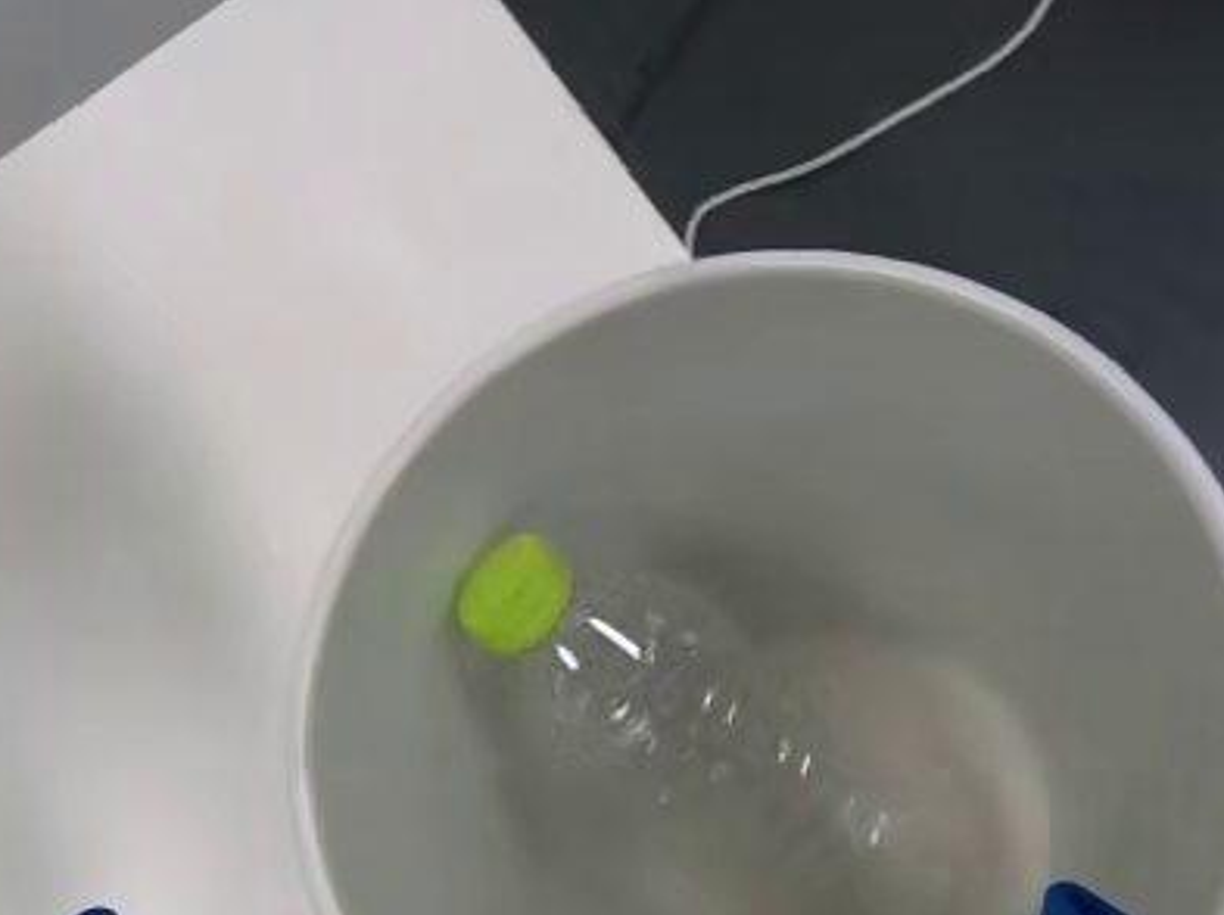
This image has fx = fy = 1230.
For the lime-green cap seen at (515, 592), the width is 3 cm.
